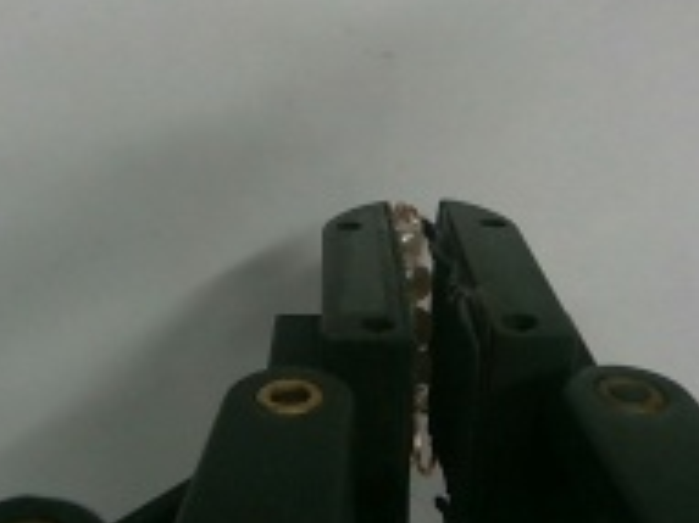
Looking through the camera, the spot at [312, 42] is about 136 mm away.
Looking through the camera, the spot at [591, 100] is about 138 mm away.
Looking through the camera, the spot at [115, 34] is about 133 mm away.
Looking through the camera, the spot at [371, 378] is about 77 mm away.
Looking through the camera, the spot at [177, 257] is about 122 mm away.
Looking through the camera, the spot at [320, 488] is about 60 mm away.
